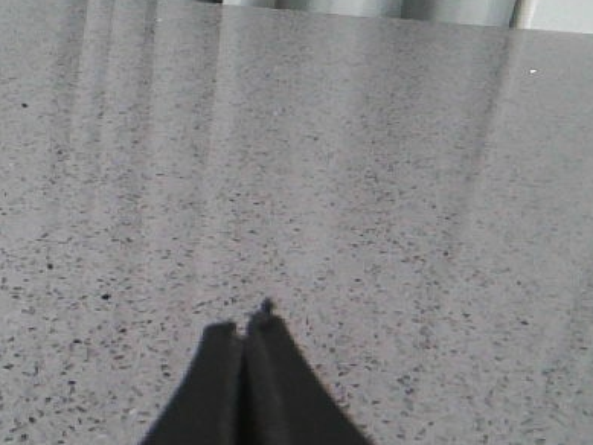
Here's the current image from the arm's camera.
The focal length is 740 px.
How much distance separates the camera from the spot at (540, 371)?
Approximately 26 centimeters
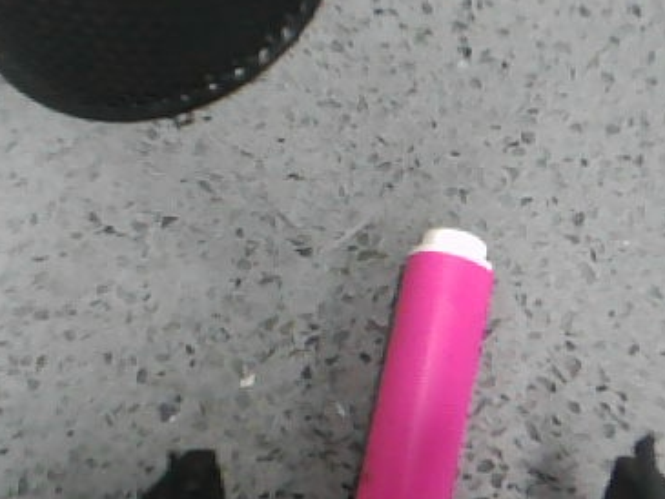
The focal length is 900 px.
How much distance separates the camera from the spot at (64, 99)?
Approximately 19 centimeters
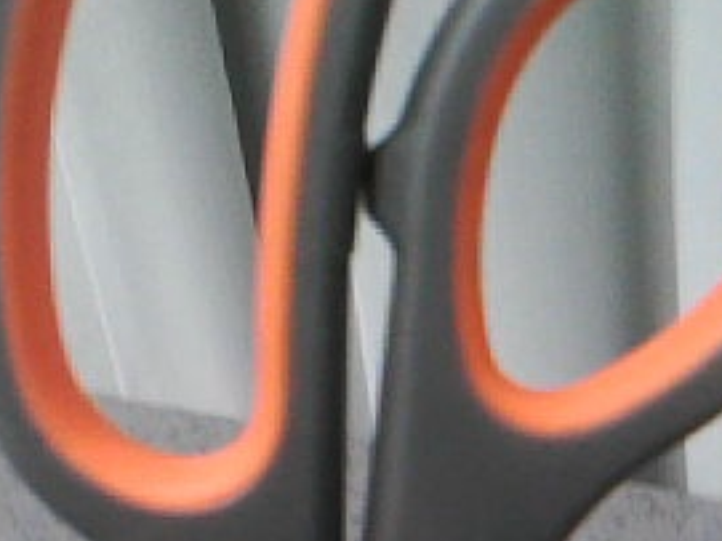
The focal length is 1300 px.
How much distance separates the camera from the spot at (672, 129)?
Approximately 41 centimeters
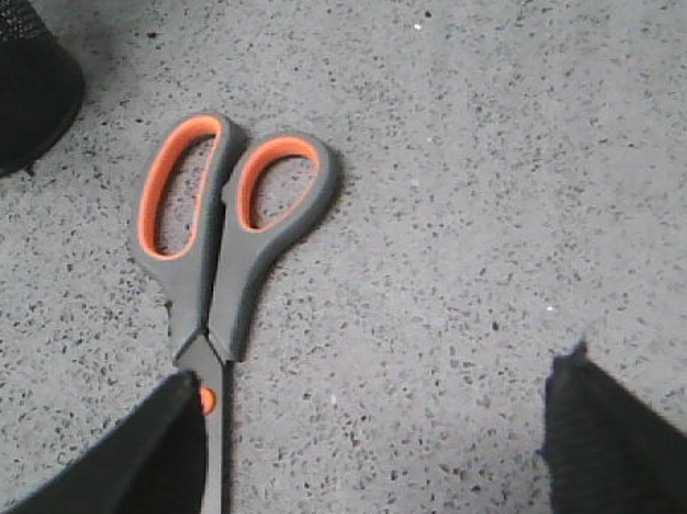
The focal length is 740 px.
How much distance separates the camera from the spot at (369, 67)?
Approximately 32 centimeters
